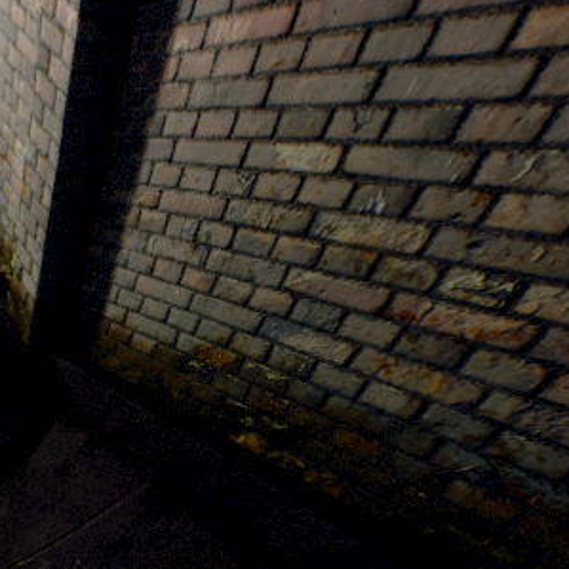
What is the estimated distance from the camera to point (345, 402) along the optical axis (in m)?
1.72

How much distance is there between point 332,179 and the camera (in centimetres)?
167

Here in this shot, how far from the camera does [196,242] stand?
2.07 m

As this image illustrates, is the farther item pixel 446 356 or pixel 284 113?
pixel 284 113

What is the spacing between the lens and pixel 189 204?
2.08 metres

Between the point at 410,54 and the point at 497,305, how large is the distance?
1.90 feet

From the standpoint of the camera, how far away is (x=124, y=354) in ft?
8.23

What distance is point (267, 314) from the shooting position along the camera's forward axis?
1888mm

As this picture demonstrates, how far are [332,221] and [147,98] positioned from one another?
894mm

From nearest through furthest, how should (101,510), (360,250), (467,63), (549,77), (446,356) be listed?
(549,77)
(467,63)
(446,356)
(360,250)
(101,510)

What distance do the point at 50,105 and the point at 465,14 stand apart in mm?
1452

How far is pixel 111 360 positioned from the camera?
2596mm

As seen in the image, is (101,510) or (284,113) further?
(101,510)

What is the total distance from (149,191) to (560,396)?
58.5 inches

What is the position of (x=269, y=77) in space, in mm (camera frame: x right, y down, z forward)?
(-60, -546, 1765)

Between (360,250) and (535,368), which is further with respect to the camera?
(360,250)

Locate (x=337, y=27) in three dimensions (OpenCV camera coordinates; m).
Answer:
(0.11, -0.59, 1.60)

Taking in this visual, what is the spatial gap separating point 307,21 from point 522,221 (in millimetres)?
737

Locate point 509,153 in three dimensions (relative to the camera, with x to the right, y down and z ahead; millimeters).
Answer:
(429, -245, 1364)

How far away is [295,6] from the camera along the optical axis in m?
1.67

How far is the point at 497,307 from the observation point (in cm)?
141

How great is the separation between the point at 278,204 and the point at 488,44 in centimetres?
65

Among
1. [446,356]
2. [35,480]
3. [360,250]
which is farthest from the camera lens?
[35,480]
